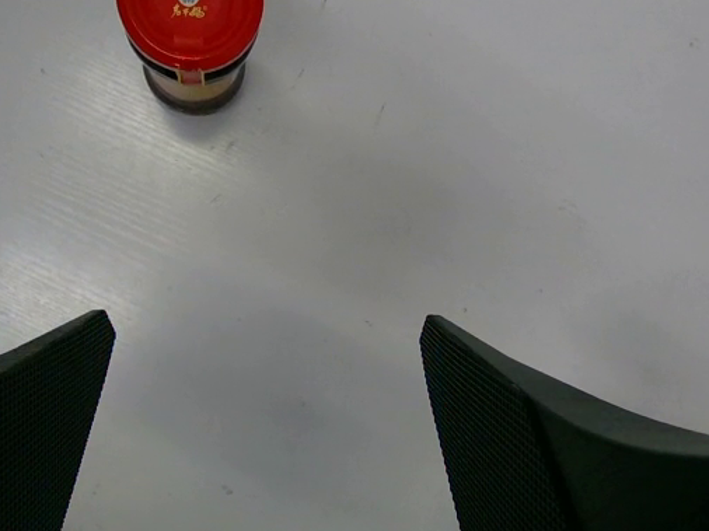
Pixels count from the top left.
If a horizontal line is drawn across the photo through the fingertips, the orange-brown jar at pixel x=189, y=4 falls above it.
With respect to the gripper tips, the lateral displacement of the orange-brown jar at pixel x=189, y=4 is 3.9 centimeters to the left.
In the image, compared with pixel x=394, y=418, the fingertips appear higher.
